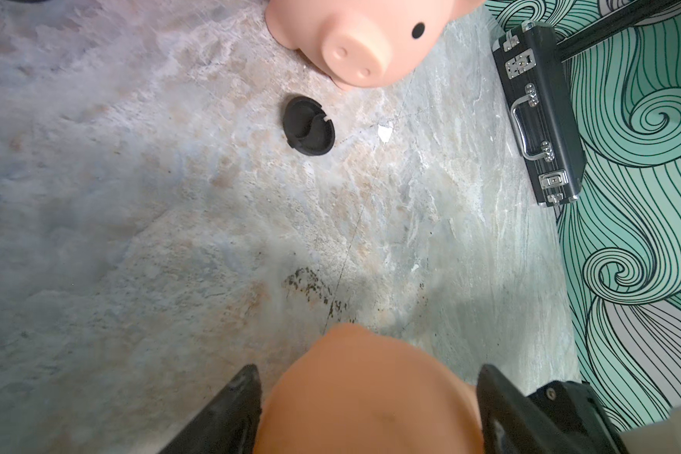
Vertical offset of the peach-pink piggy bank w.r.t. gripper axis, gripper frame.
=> Up: 4.3 inches.
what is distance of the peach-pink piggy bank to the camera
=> 5.0 inches.
